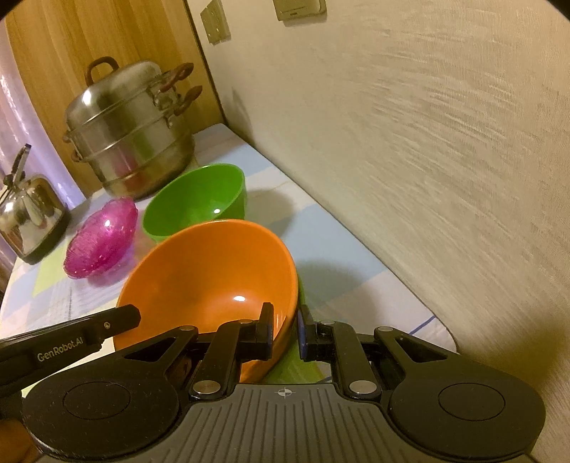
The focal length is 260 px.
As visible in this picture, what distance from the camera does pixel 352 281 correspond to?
0.897ft

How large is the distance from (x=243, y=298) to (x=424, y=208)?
161mm

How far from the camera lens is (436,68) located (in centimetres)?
10.8

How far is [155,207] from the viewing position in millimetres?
340

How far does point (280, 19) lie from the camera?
7.90 inches

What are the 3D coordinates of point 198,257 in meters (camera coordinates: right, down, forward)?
(-0.068, 0.008, 0.206)

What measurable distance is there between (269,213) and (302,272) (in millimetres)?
119

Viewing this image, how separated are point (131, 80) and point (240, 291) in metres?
0.458

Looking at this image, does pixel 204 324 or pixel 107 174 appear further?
pixel 107 174

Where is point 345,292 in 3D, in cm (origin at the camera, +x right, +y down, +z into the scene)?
(6.4, 4.7, 26.7)

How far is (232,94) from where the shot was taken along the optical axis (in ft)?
1.735

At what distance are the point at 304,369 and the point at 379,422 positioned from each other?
191mm

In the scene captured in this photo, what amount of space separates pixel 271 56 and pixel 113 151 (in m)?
0.355

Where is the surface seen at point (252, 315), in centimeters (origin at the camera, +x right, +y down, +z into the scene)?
(-2.4, 5.3, 20.3)

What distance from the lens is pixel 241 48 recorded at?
1.127 ft

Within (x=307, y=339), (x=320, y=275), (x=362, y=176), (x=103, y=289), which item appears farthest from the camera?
(x=103, y=289)

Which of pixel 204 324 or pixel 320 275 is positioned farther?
pixel 320 275

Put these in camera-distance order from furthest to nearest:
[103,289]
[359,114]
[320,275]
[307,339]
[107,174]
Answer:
[107,174] → [103,289] → [320,275] → [359,114] → [307,339]

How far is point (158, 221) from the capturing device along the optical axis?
1.107 ft

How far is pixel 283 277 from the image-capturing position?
0.170 m

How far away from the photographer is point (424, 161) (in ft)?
0.533

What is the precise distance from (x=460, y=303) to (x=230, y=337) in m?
0.198

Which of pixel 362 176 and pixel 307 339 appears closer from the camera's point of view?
pixel 307 339
